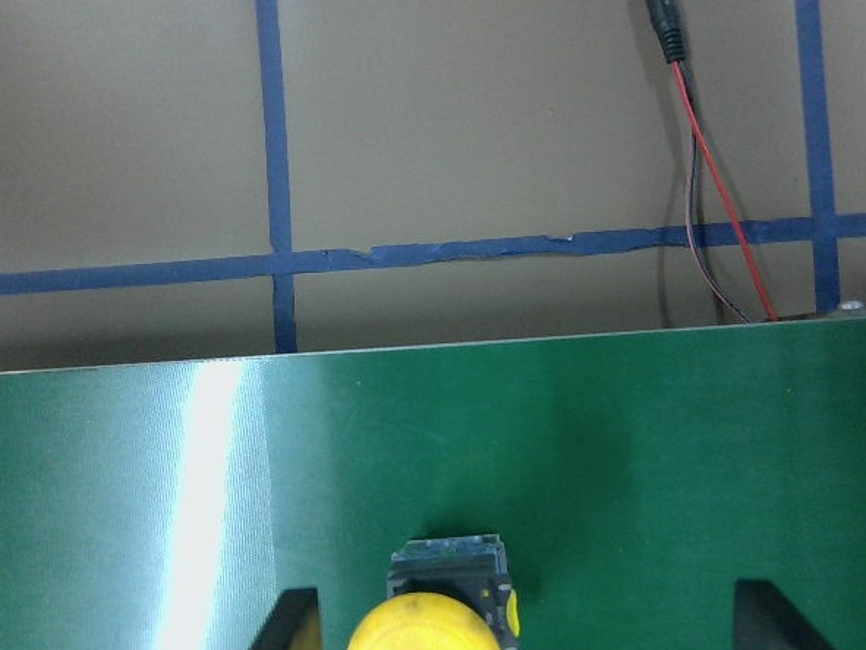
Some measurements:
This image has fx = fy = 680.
In the left-right direction, how far is the yellow-capped push button seen at x=421, y=649 from the fingers?
(A) left by 25 millimetres
(B) right by 25 millimetres

A

Approach-axis distance from fingertips to the yellow-capped push button seen at x=421, y=649, please. Use millimetres.

15 millimetres.

